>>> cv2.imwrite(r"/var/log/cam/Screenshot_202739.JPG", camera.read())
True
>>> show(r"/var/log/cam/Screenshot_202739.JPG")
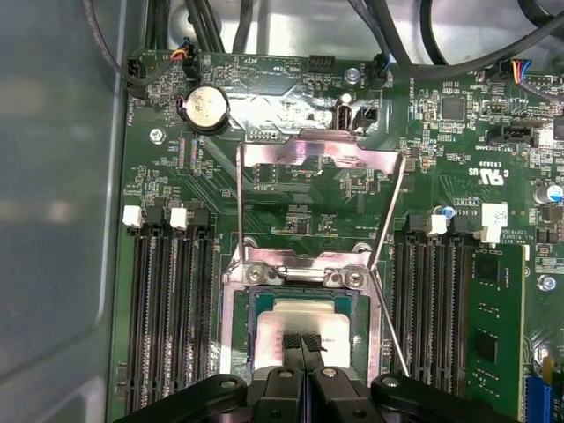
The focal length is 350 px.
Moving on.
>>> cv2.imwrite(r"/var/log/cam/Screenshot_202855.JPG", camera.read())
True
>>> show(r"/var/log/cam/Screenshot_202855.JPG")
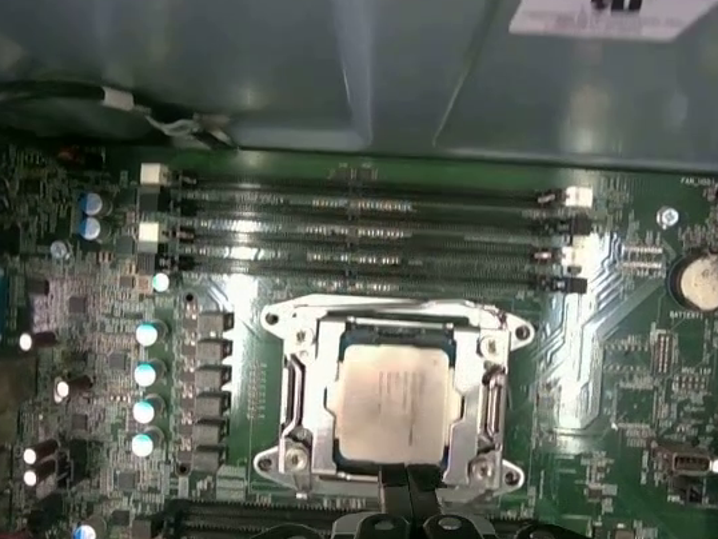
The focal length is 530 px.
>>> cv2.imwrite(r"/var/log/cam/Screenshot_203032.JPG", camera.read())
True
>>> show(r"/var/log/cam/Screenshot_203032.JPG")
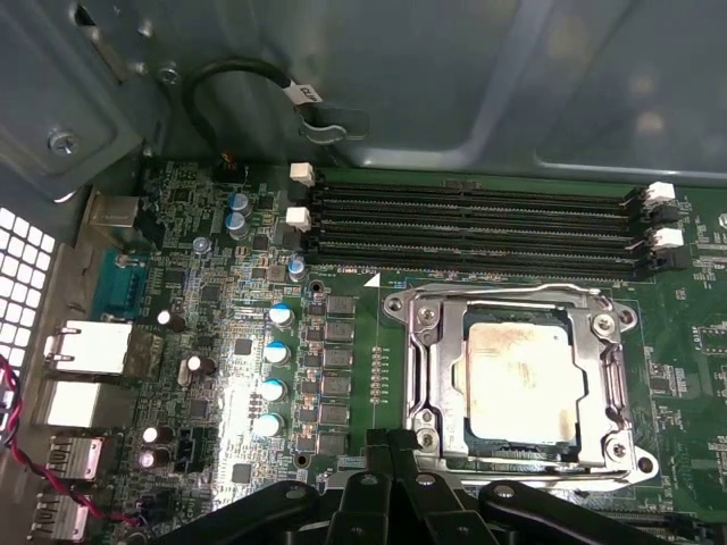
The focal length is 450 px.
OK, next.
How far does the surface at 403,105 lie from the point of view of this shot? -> 6.7 inches
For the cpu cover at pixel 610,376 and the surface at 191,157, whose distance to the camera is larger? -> the surface at 191,157
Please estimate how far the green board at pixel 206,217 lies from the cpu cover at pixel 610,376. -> 6.9 inches
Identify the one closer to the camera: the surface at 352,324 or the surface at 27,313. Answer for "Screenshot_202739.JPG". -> the surface at 27,313
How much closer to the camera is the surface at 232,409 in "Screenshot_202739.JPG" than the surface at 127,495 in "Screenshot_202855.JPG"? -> 4.1 inches
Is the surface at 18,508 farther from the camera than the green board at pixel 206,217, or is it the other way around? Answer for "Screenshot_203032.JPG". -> the green board at pixel 206,217
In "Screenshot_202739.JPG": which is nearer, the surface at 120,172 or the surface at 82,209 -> the surface at 82,209
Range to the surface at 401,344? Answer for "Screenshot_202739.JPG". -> 6.6 inches
